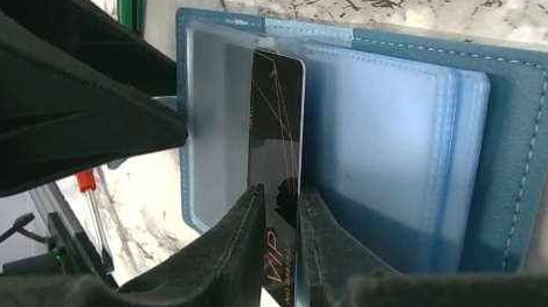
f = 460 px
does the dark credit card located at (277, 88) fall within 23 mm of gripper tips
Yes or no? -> no
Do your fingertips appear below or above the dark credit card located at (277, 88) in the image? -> below
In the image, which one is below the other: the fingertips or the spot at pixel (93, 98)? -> the fingertips
